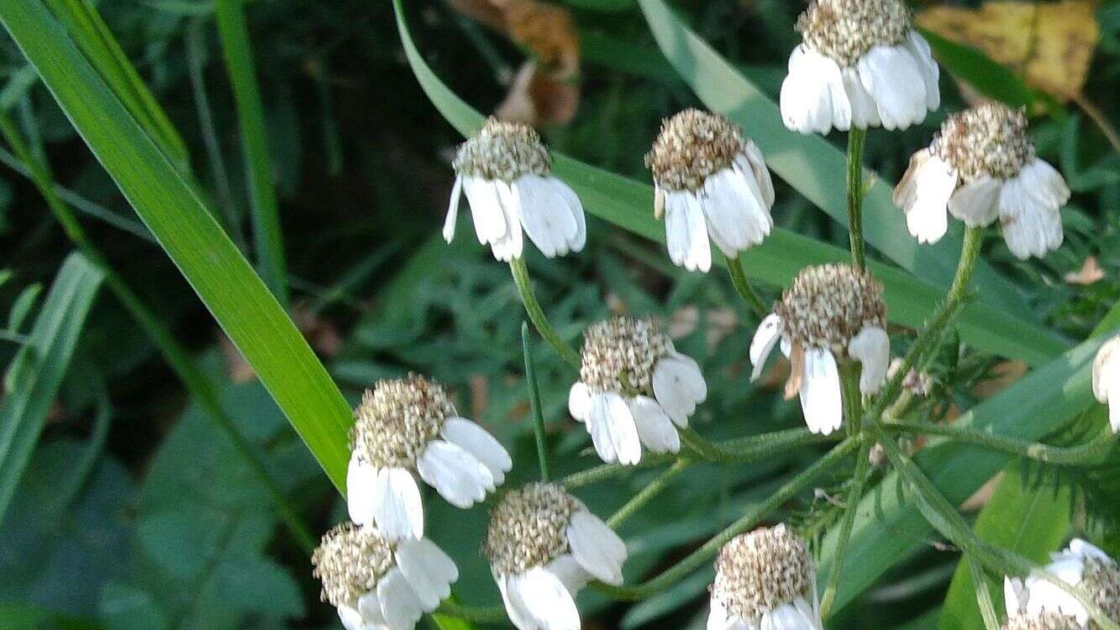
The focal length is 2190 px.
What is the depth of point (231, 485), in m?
0.264
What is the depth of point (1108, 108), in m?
0.266
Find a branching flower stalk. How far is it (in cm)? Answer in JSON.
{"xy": [832, 400], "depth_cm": 17.2}
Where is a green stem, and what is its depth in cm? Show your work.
Pixel: (1009, 444)
Edge pixels: (885, 427), (1110, 454)
Size in pixels = sqrt((1110 - 885)^2 + (454 - 427)^2) = 227 px
Real size: about 1.8 cm
Distance from the camera = focal length * real size / size in pixels = 2190 * 1.8 / 227 = 17.4 cm
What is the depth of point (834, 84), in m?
0.172
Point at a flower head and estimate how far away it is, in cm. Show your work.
Pixel: (985, 181)
Edge pixels: (911, 159), (1062, 205)
Size in pixels = sqrt((1062 - 911)^2 + (205 - 159)^2) = 158 px
Real size: about 1.3 cm
Distance from the camera = focal length * real size / size in pixels = 2190 * 1.3 / 158 = 18.0 cm
